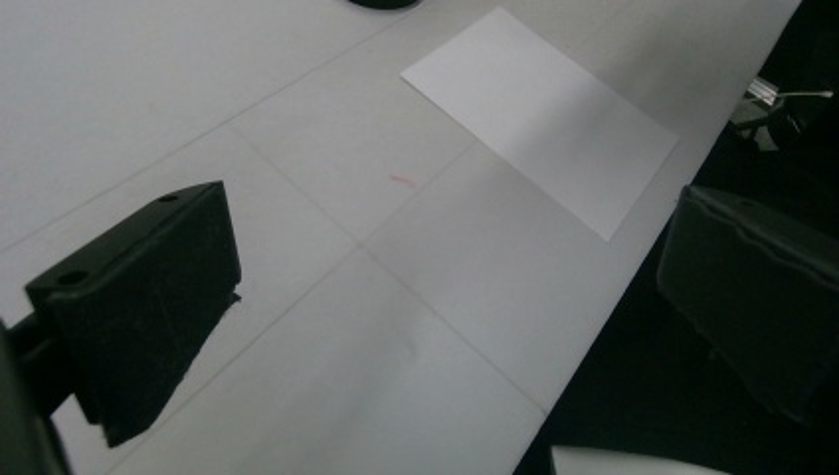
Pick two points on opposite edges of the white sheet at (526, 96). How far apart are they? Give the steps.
Real size ~ 14.7 cm
Endpoints: (453, 38), (642, 189)
Size in pixels = sqrt((642 - 453)**2 + (189 - 38)**2) = 242 px
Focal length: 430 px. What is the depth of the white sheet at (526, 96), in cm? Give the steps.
Distance = focal length * real size / size in pixels = 430 * 14.7 / 242 = 26.1 cm
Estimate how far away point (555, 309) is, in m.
0.201
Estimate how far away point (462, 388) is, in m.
0.175
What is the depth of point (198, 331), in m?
0.075
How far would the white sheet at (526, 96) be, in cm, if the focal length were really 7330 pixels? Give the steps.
Distance = focal length * real size / size in pixels = 7330 * 14.7 / 242 = 445.3 cm
